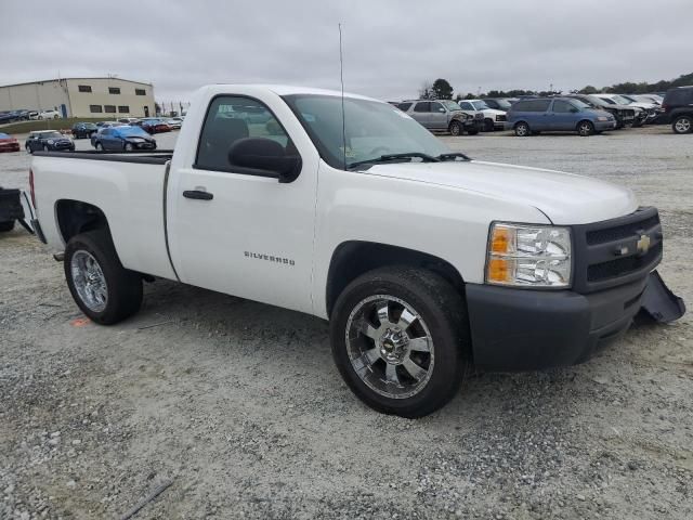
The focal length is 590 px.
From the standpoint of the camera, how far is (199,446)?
308 centimetres

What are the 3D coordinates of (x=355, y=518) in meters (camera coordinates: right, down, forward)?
(0.04, 1.10, 2.52)

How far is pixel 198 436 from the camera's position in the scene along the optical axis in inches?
125

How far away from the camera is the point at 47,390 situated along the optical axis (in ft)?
12.3

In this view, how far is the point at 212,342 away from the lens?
14.6 ft

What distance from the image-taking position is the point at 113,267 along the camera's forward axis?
15.4 ft

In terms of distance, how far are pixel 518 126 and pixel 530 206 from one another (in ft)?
84.6

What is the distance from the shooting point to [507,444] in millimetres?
3021

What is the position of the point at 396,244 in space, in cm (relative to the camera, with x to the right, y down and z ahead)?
(26, -8, 308)

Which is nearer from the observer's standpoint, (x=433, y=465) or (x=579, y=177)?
(x=433, y=465)

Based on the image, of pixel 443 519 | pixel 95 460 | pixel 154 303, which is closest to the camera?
pixel 443 519

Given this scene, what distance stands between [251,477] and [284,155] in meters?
1.74

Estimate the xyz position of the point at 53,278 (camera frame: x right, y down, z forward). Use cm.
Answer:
(-321, 21, 646)

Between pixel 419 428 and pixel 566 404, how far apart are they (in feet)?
2.94

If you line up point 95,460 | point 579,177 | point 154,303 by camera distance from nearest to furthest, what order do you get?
point 95,460 → point 579,177 → point 154,303

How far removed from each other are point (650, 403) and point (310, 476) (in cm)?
197

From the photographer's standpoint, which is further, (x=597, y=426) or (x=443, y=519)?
(x=597, y=426)

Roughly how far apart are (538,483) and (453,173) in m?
1.66

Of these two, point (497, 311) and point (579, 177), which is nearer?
point (497, 311)

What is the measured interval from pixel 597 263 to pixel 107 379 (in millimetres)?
3066

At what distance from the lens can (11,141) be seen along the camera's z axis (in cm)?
3600

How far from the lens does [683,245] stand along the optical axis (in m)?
6.54

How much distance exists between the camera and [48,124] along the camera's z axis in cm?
7344
